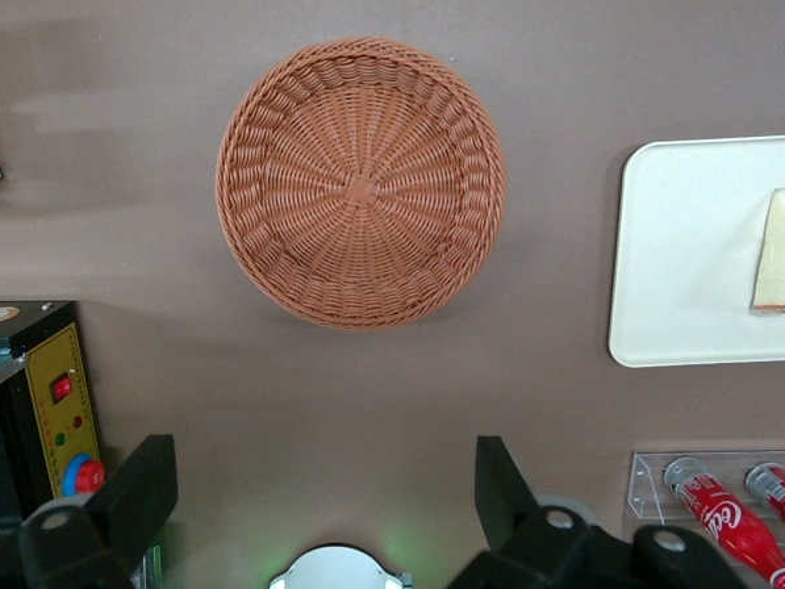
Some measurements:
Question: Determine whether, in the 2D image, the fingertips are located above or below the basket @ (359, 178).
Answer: Below.

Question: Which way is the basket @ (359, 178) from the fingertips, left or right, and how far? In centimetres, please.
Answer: Right by 0.6cm.

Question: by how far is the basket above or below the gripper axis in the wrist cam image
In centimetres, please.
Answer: Up by 9.6cm.

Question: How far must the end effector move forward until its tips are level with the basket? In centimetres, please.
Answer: 41.2cm.

